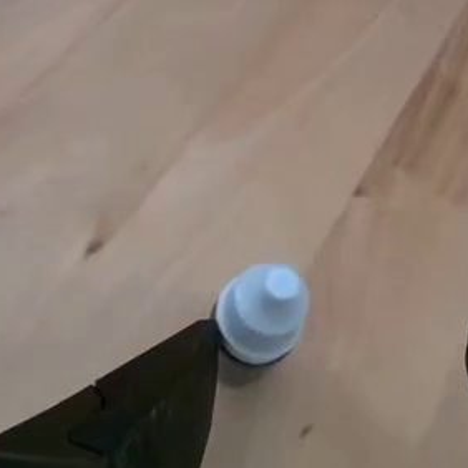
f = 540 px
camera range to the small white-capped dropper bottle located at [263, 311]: 10.5 centimetres.
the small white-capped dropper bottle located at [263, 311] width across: 2.0 centimetres.
